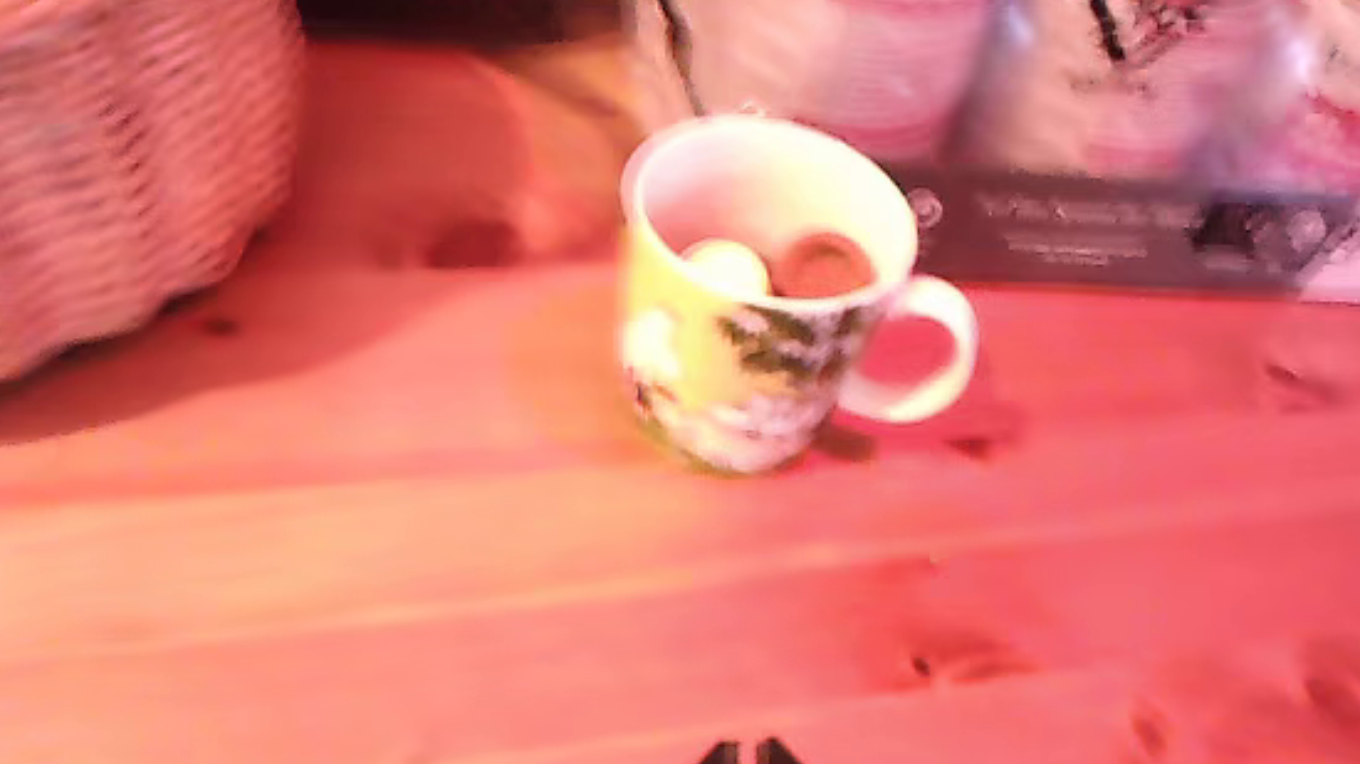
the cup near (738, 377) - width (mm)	89
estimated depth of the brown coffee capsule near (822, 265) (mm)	348
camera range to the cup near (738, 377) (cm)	31.5
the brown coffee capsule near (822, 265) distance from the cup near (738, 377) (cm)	5.8
